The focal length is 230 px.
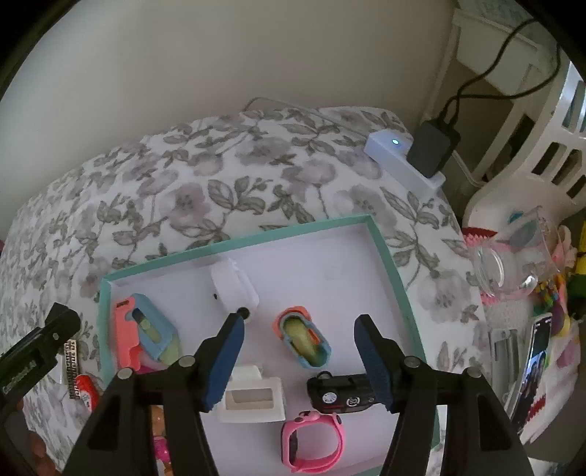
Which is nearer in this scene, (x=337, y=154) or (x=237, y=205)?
(x=237, y=205)

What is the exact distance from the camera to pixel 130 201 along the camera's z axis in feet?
0.842

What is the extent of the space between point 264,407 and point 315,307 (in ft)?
0.321

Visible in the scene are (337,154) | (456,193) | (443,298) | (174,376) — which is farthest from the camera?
(456,193)

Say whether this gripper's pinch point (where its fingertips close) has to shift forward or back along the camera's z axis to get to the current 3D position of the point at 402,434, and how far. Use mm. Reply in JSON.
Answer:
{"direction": "back", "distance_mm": 90}

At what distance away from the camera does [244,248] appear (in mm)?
207

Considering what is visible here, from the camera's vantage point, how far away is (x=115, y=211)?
25.0 cm

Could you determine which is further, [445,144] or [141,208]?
[141,208]

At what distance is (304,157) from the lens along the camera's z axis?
280 millimetres

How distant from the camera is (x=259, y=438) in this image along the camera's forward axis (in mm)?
149

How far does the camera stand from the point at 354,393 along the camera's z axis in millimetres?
141

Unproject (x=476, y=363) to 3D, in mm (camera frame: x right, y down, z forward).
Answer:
(200, 117, 171)

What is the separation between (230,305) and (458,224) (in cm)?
29.1

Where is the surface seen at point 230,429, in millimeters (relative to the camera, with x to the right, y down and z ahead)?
(-59, 152, 151)

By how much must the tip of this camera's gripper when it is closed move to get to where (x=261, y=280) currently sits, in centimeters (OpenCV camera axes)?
(-3.4, -1.6, 7.8)

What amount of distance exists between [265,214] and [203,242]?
0.075m

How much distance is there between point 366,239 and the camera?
222mm

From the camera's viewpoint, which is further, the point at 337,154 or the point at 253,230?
the point at 337,154

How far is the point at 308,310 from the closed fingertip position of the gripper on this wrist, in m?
0.070

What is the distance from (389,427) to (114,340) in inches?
11.35

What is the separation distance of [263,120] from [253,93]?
0.080m

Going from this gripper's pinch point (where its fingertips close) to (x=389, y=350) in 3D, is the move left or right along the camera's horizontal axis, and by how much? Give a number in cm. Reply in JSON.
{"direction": "right", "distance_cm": 3.4}

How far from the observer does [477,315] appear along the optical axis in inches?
7.61

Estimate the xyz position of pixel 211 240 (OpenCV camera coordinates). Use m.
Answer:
(-0.091, -0.019, 0.230)

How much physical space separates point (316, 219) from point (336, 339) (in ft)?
0.413

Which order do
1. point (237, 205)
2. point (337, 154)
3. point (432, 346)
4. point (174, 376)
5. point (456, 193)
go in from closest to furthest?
point (174, 376)
point (432, 346)
point (237, 205)
point (337, 154)
point (456, 193)

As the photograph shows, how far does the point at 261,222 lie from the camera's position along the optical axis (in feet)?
0.784
